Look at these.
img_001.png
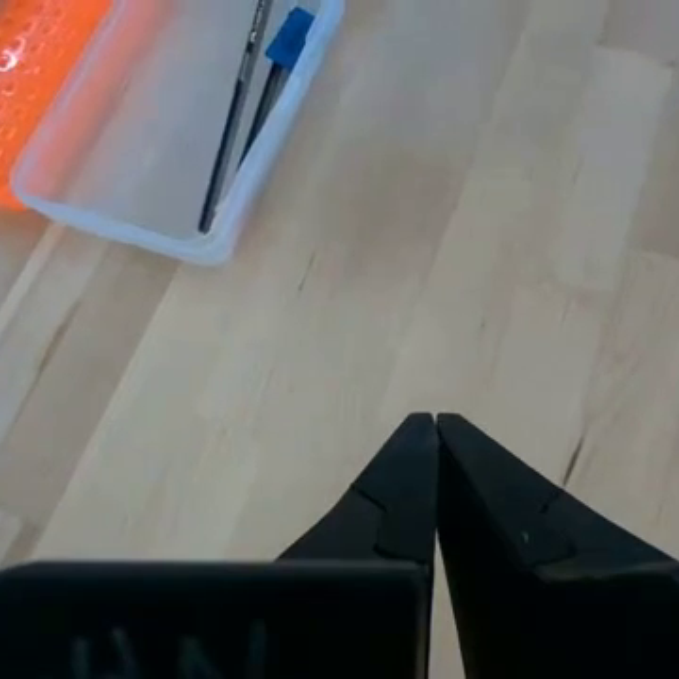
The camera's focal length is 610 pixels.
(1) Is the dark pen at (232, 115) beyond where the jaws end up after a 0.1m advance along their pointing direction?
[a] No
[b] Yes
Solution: b
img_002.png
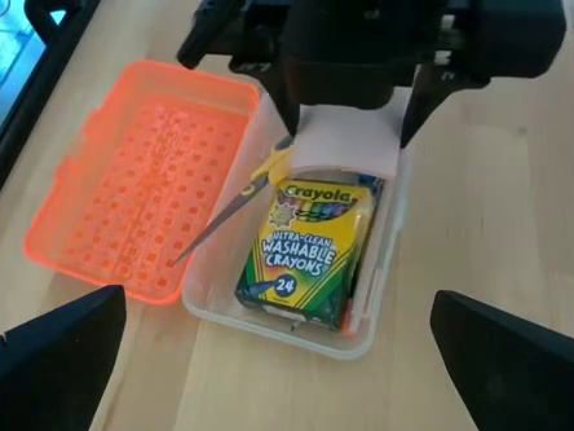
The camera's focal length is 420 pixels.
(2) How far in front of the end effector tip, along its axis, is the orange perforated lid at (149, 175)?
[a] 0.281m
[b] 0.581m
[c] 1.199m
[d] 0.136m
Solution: a
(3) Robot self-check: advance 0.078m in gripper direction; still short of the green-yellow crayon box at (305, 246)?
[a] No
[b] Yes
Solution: b
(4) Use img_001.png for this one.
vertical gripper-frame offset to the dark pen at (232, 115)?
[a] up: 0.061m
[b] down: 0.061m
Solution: a
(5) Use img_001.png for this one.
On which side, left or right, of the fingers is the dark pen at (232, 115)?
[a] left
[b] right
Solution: a
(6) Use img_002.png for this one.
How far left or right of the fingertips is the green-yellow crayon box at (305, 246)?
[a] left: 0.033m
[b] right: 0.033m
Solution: b
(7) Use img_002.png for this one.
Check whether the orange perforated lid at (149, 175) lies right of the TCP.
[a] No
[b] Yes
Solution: a
